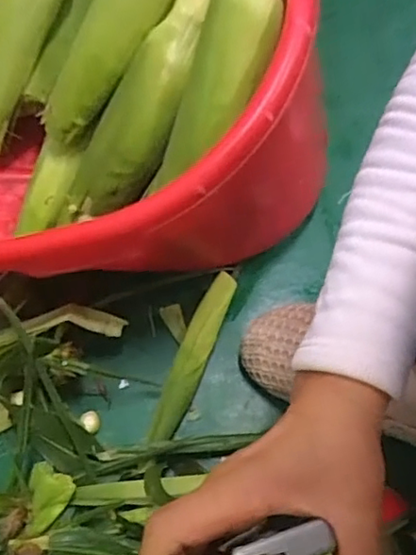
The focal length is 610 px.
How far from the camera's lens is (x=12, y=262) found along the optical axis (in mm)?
472

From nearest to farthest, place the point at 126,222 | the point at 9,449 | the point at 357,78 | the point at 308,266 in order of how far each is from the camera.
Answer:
the point at 126,222, the point at 9,449, the point at 308,266, the point at 357,78

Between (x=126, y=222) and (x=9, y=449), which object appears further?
(x=9, y=449)

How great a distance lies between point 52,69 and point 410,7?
54.7 cm

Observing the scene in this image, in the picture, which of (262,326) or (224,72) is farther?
(262,326)

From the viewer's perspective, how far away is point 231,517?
235mm

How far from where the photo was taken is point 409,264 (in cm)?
29.1

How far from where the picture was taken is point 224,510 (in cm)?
23.7

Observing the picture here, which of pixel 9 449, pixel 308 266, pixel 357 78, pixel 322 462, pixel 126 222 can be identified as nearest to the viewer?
pixel 322 462

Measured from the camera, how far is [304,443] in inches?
10.25

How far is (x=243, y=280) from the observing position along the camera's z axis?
24.36 inches

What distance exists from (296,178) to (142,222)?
0.606 feet

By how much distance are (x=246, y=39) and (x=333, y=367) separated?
287 mm

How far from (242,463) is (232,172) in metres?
0.24

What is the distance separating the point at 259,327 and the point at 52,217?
0.700 feet

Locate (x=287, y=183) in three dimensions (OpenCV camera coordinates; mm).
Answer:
(70, -79, 549)

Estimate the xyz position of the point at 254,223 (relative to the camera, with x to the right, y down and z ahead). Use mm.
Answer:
(41, -45, 548)

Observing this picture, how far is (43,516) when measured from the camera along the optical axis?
1.653 feet

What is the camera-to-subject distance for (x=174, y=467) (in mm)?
540

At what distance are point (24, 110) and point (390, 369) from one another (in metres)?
0.47

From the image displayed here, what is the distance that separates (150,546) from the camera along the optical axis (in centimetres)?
23.3

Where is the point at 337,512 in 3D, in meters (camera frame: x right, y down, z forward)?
(0.054, 0.098, 0.240)
